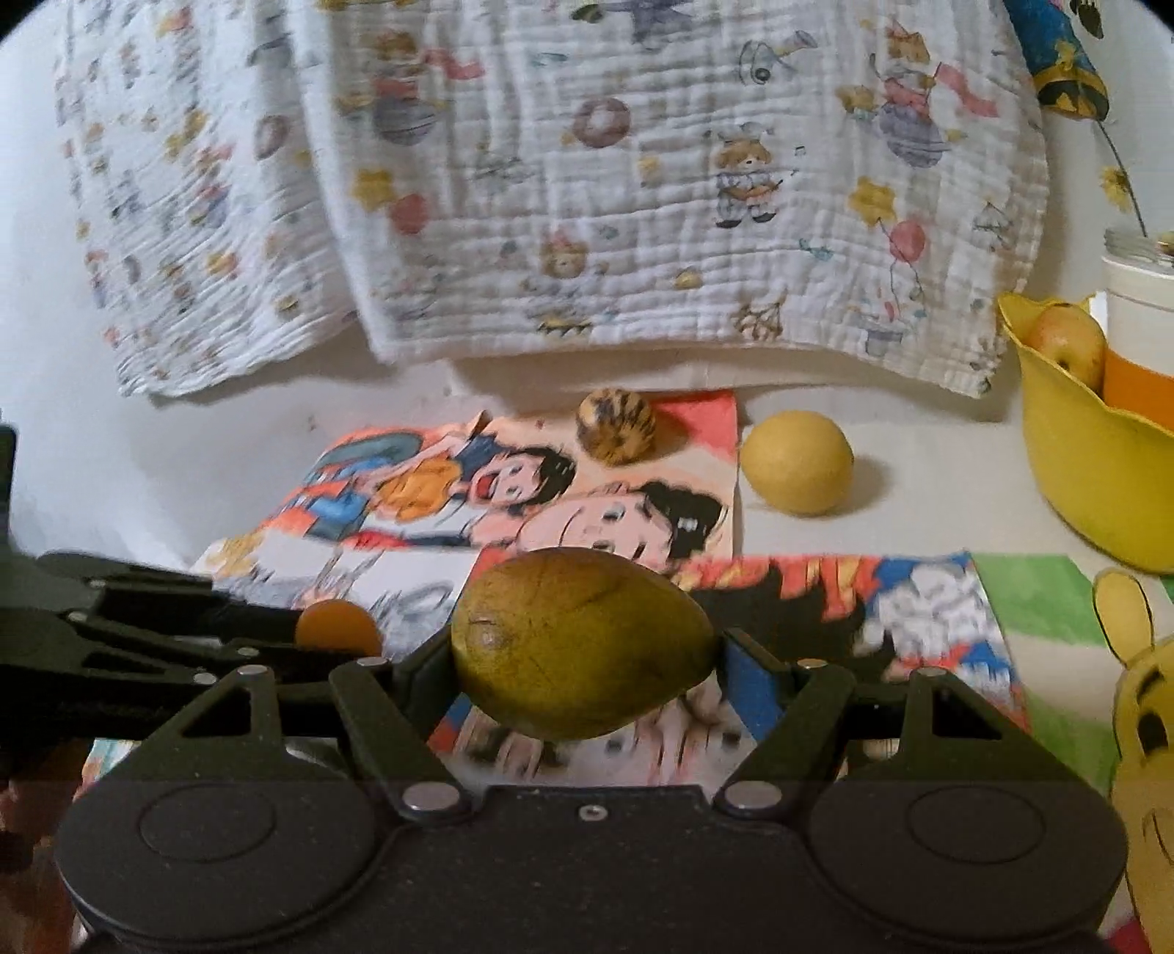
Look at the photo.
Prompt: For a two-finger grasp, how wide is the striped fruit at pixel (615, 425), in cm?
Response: 5.1 centimetres

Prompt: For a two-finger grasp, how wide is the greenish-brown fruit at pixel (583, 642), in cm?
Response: 5.5 centimetres

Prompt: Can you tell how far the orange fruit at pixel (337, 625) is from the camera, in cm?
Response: 18.5 centimetres

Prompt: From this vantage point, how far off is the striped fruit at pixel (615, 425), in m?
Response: 0.350 metres

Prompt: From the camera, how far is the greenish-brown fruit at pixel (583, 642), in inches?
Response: 4.4 inches

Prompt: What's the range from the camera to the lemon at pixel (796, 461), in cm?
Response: 27.8 centimetres

